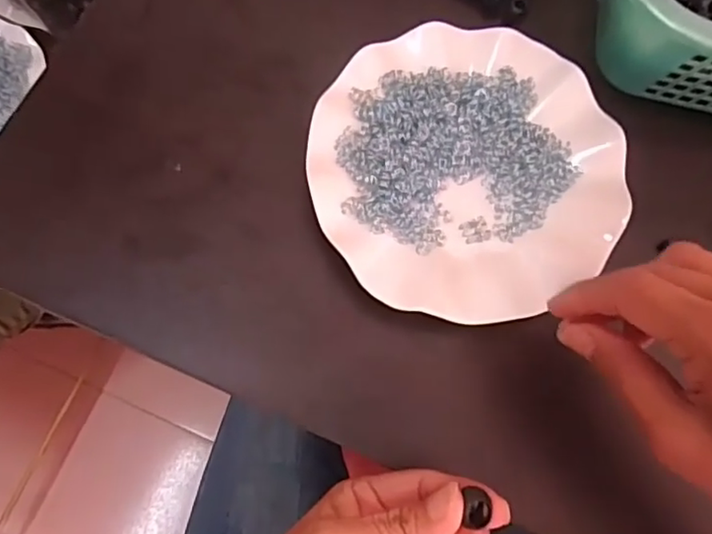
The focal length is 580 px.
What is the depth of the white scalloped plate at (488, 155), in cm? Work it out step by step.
Endpoints: (305, 173), (625, 173)
Actual size ≈ 19.3 cm
Size in pixels = 625 − 305 = 320 px
Distance from the camera = focal length × actual size ÷ size in pixels = 580 × 19.3 ÷ 320 = 35.0 cm
